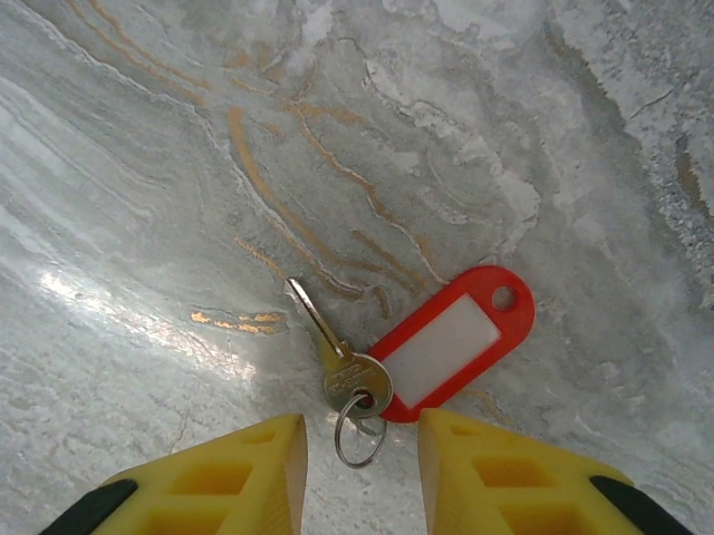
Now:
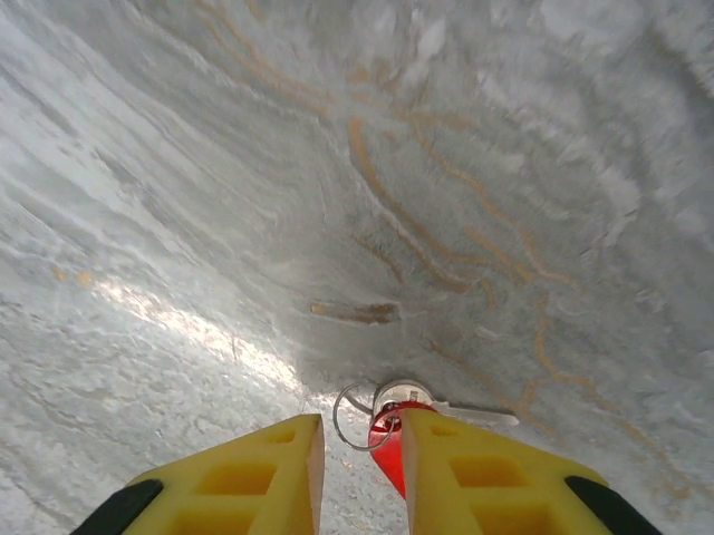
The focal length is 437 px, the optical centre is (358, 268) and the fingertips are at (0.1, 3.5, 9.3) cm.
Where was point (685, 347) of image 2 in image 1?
[585, 359]
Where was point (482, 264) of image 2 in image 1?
[375, 270]
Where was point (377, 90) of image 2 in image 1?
[259, 77]
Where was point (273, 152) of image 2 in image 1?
[144, 142]
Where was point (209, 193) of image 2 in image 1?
[71, 185]
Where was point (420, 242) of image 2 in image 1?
[307, 246]
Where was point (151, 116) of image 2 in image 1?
[0, 96]
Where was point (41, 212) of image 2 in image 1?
out of view
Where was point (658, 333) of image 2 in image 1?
[558, 345]
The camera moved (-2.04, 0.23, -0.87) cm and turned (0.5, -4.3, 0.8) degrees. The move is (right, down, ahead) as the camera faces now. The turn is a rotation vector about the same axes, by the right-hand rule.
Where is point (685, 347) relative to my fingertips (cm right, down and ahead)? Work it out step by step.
Match in image 1: (585, 359)
Lens distortion: small
Corrected for the turn = (585, 359) rotated by (-0.5, 4.3, -0.8) degrees = (630, 364)
Shift in x = 630 − 685 = -55 px
Pixels from centre = 630 − 358 = 272 px
Depth = (focal length × move right − pixels from centre × move ahead) / shift = (437 × (-2.04) − 272 × (-0.87)) / (-55) = (-891.48 − (-236.64)) / (-55) = -654.84 / (-55) = 11.9 cm
Right of the camera = (x − centre x) × depth / focal length = (685 − 358) × 11.9 / 437 = 8.9 cm
Down from the camera = (y − centre y) × depth / focal length = (347 − 268) × 11.9 / 437 = 2.2 cm
From the fingertips = (right, down, depth) − fingertips = (8.9, 2.2, 11.9) − (0.1, 3.5, 9.3) = (8.8, -1.3, 2.6) cm
Between the fingers? no
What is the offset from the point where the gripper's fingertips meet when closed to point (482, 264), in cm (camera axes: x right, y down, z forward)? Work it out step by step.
Match in image 1: (375, 270)
Lens distortion: small
Corrected for the turn = (375, 270) rotated by (-0.5, 4.3, -0.8) degrees = (408, 273)
Shift in x = 408 − 482 = -74 px
Pixels from centre = 408 − 358 = 50 px
Depth = (focal length × move right − pixels from centre × move ahead) / shift = (437 × (-2.04) − 50 × (-0.87)) / (-74) = (-891.48 − (-43.5)) / (-74) = -847.98 / (-74) = 11.5 cm
Right of the camera = (x − centre x) × depth / focal length = (482 − 358) × 11.5 / 437 = 3.3 cm
Down from the camera = (y − centre y) × depth / focal length = (264 − 268) × 11.5 / 437 = -0.1 cm
From the fingertips = (right, down, depth) − fingertips = (3.3, -0.1, 11.5) − (0.1, 3.5, 9.3) = (3.2, -3.6, 2.2) cm
Between the fingers? no
